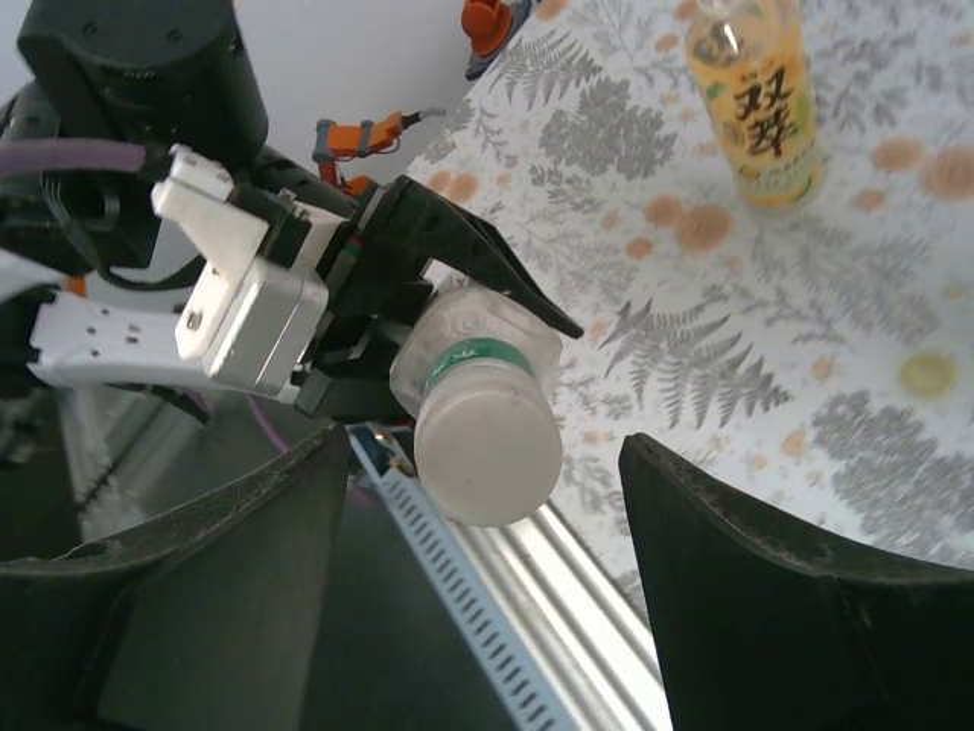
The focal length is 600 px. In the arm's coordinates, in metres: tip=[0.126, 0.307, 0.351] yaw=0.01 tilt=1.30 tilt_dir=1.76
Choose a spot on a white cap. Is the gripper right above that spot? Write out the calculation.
White cap: pixel (484, 445)
Where the gripper would land: (497, 445)
Offset right in the image ≈ -0.004 m
Offset up in the image ≈ 0.000 m
Image right, in the arm's axes = (cos(yaw), sin(yaw)) = (cos(0.01), sin(0.01)) = (1.000, 0.010)
Image up, in the arm's axes = (-sin(yaw), cos(yaw)) = (-0.010, 1.000)
Move = offset right × image right + offset up × image up = -0.004 × (1.000, 0.010) + 0.000 × (-0.010, 1.000) = (-0.004, 0.000) m
New position = tip + move = (0.126, 0.307) + (-0.004, 0.000) = (0.122, 0.307) m
Distance to move = √((-0.004)² + 0.000²) = 0.004 m
Lined up (within 0.02 m)? 0.004 < 0.02, so yes
